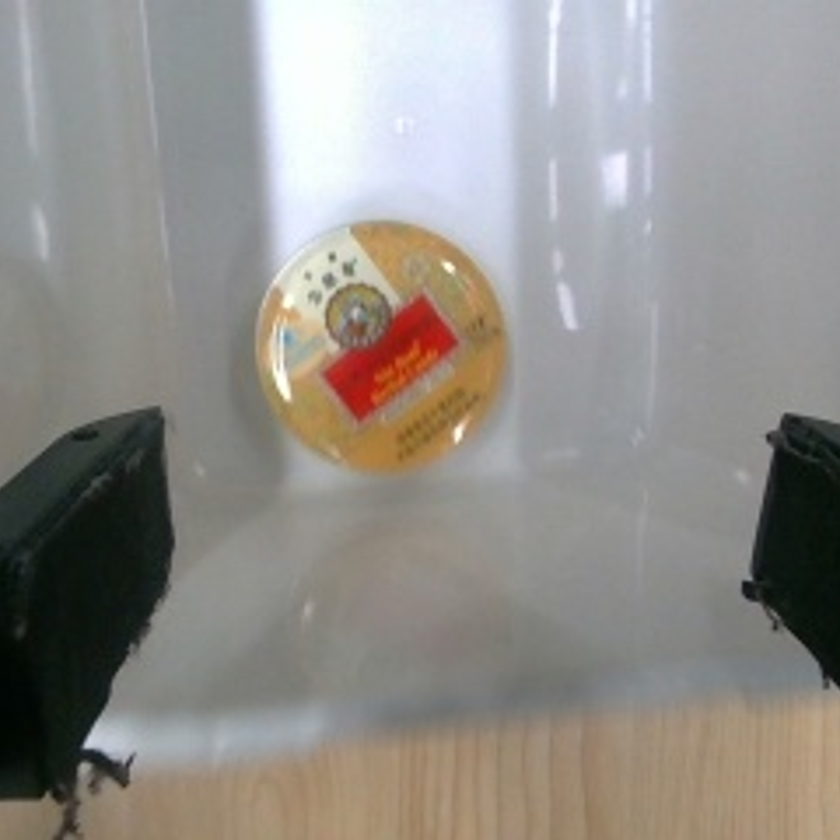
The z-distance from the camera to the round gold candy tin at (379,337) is 21.6 centimeters.
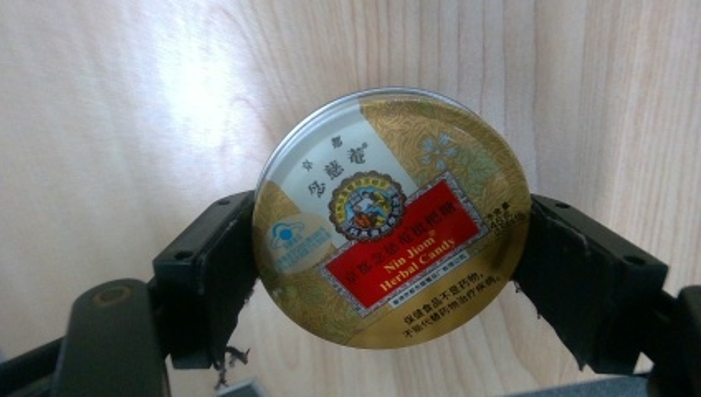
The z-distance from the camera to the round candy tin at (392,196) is 8.2 centimeters.
